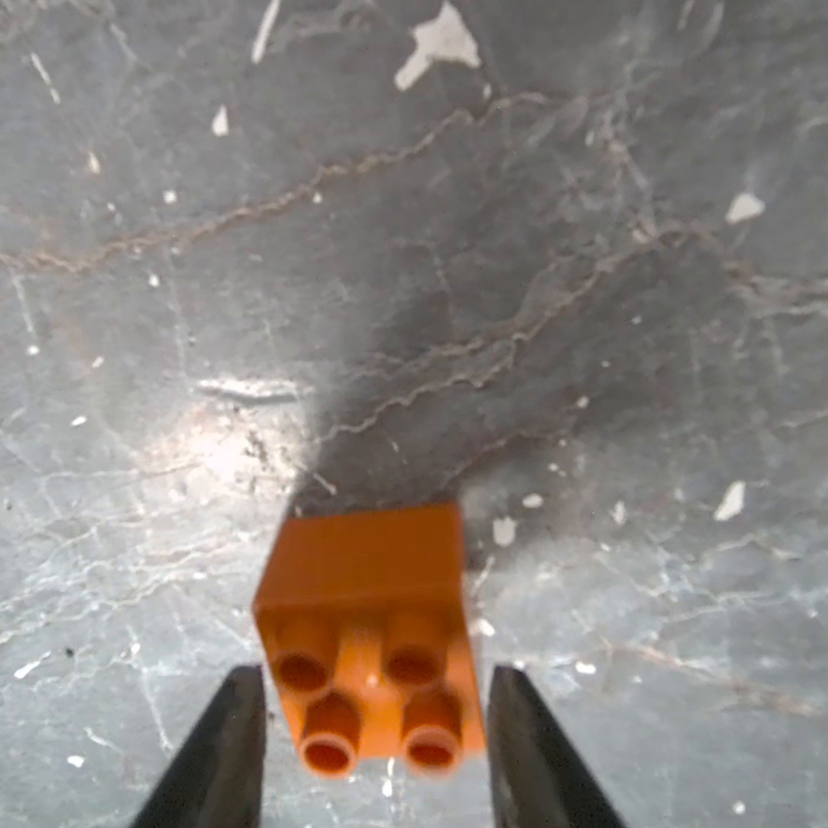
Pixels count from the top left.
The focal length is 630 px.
More than 5 centimetres wide: is that true of the orange brick at <357, 598>? Yes or no?
Answer:
No
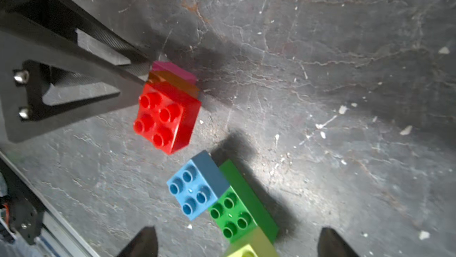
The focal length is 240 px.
More than 6.7 centimetres wide: is that true of the blue brick at <198, 185>? Yes or no?
Answer:
No
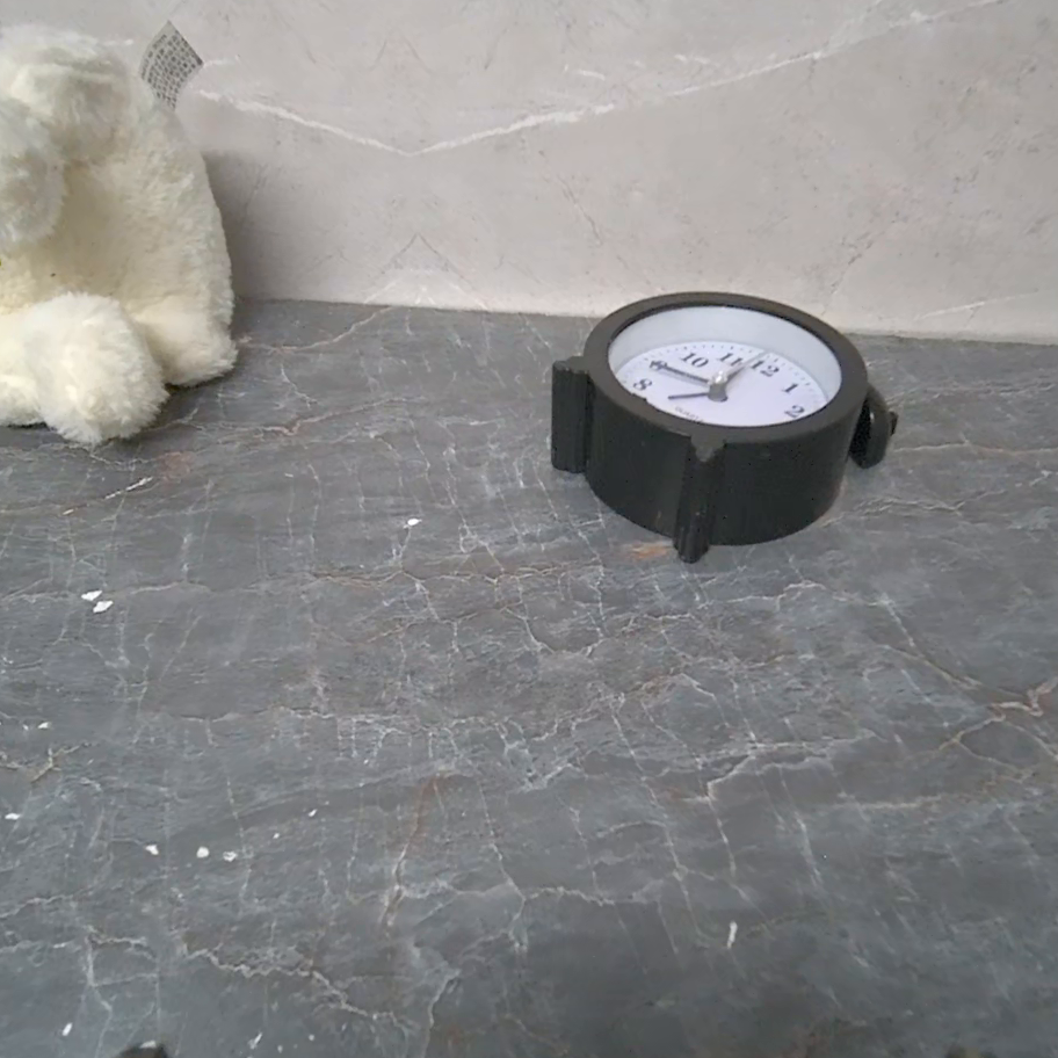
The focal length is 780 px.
More than 5.9 centimetres wide: is that true of the black clock at <718, 407>? Yes or no?
Answer:
Yes
